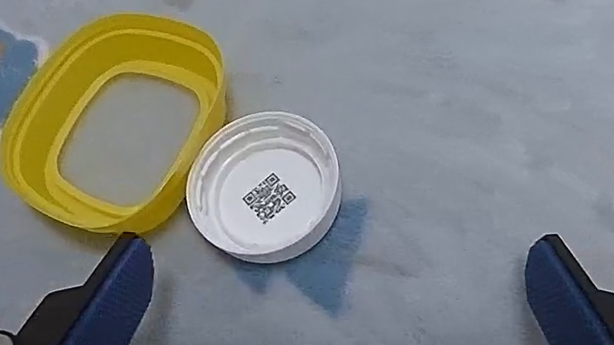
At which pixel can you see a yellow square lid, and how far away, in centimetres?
(115, 137), 16cm
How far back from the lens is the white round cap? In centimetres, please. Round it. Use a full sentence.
The camera is separated from the white round cap by 14cm.
